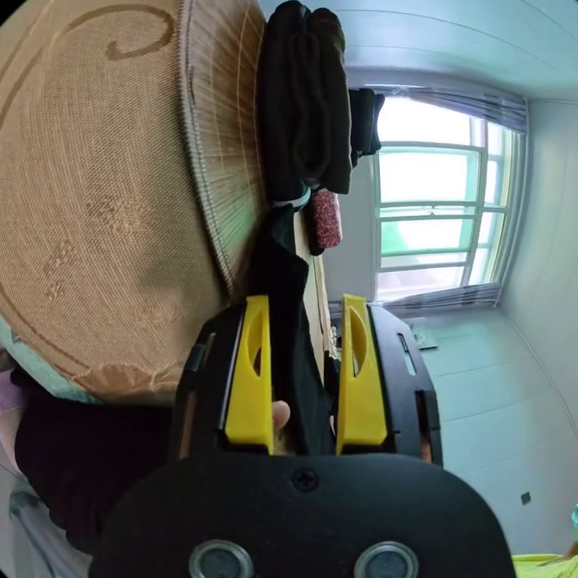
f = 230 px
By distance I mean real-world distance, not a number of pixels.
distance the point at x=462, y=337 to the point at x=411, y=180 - 2.37 m
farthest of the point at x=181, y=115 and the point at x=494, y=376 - The point at x=494, y=376
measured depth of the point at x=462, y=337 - 2.77 m
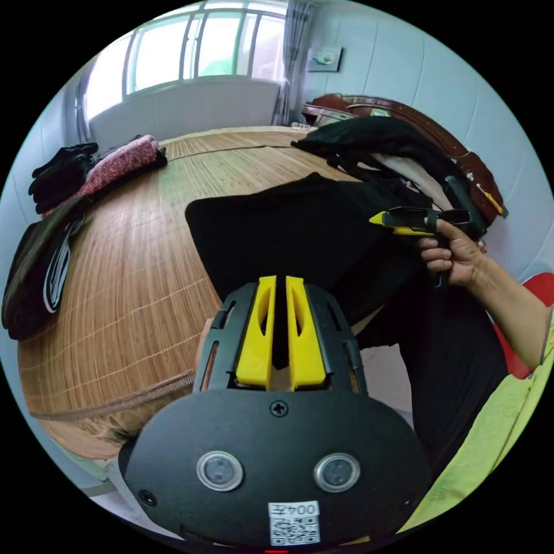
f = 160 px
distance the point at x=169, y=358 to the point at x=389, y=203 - 0.66 m
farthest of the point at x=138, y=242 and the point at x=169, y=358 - The point at x=138, y=242
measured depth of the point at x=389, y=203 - 0.42 m
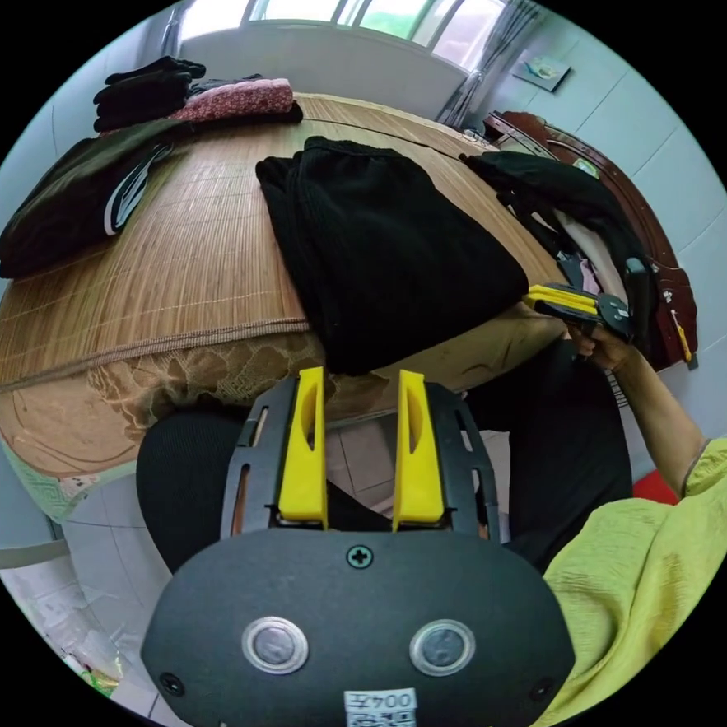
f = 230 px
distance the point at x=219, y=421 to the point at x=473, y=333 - 0.35 m
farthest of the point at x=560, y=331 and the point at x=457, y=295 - The point at x=560, y=331
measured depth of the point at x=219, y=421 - 0.20 m
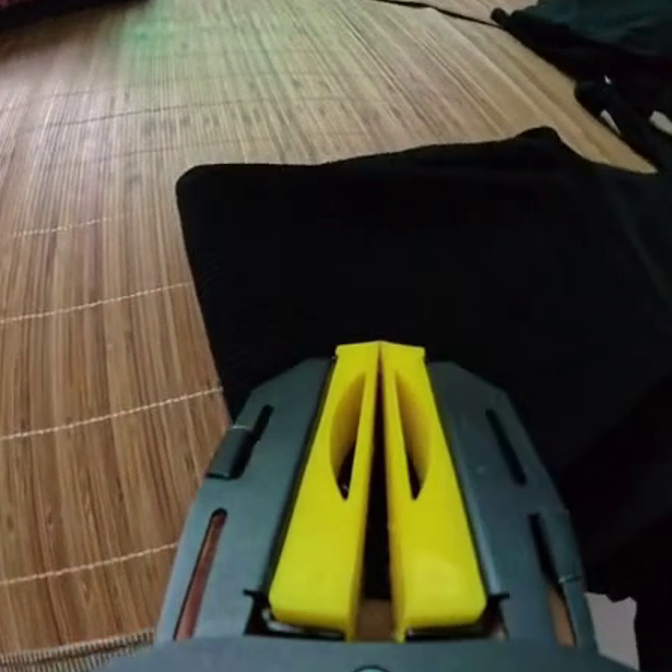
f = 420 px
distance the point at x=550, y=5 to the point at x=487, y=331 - 0.96 m
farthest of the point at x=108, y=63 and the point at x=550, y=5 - The point at x=550, y=5
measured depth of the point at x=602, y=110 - 0.59 m
